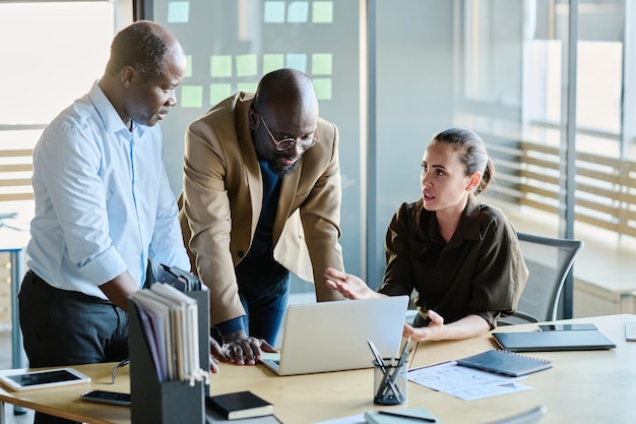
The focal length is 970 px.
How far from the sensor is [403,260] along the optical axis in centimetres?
327

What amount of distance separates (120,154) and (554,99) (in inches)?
128

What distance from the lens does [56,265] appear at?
2.67m

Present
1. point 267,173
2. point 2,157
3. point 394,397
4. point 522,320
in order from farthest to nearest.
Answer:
point 2,157 > point 522,320 > point 267,173 > point 394,397

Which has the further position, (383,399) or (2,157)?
(2,157)

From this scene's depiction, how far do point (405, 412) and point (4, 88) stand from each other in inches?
137

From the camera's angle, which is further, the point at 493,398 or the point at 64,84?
the point at 64,84

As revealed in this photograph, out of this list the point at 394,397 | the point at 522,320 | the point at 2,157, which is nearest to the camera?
the point at 394,397

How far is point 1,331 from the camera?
5.41 metres

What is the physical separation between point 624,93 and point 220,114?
3.14 meters

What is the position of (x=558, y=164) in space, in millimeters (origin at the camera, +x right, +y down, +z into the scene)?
(1341, -267, 5410)

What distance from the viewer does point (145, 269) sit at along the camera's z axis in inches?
114

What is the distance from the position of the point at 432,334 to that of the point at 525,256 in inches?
42.4

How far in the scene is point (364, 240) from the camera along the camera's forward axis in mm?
5188

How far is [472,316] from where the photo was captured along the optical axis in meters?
2.99

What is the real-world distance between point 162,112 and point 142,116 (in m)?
0.06

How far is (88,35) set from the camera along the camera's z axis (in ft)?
16.3

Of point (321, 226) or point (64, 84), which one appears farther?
point (64, 84)

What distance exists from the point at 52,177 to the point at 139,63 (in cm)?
39

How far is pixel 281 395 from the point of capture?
7.89 ft

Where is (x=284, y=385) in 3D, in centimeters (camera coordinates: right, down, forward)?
(-8, 44, 247)

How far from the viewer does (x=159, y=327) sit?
1989mm

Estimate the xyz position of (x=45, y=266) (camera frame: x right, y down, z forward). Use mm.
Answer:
(-760, 153, 2701)
